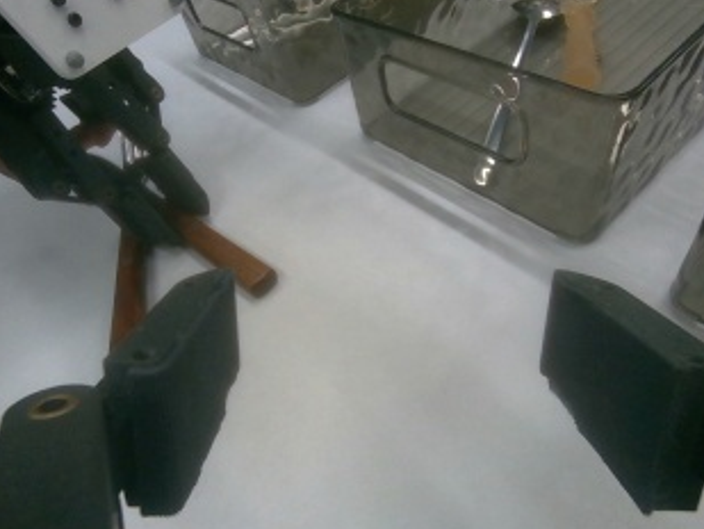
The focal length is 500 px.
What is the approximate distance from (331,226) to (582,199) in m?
0.120

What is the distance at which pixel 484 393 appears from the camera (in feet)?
0.622

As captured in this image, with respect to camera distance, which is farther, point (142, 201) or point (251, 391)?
point (142, 201)

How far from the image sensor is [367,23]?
22.9cm

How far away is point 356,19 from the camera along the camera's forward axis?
0.233 meters

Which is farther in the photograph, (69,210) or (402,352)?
(69,210)

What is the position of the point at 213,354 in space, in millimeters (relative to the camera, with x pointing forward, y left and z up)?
(81, 23, -15)

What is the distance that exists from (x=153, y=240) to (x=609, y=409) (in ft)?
0.764

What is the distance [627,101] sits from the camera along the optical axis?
0.163 metres

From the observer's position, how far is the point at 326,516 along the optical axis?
0.566 feet

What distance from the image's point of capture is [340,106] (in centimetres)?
32.7

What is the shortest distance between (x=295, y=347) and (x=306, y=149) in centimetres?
13.8

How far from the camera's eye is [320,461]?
0.606 feet

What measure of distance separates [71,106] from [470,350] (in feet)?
0.749

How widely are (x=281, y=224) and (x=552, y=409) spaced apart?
160 millimetres

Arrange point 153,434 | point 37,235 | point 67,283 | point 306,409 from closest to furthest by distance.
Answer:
1. point 153,434
2. point 306,409
3. point 67,283
4. point 37,235

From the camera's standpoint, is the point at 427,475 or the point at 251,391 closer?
the point at 427,475

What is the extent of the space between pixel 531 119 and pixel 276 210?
0.466ft

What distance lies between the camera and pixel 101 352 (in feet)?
0.776

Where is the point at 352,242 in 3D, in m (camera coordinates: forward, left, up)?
(0.251, 0.000, 0.011)

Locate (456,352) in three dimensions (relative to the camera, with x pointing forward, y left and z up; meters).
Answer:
(0.202, -0.043, -0.036)

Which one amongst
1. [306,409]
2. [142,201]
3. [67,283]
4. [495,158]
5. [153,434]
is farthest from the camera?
[67,283]

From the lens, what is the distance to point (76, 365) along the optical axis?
235 millimetres
